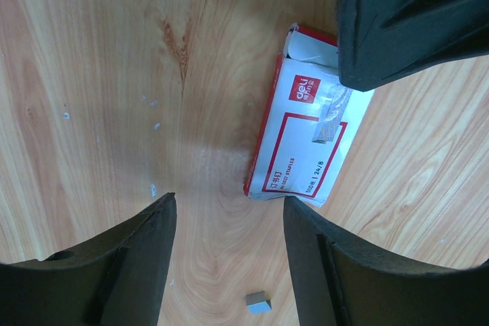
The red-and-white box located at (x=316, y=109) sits 6.2 centimetres from the gripper's fingertips.
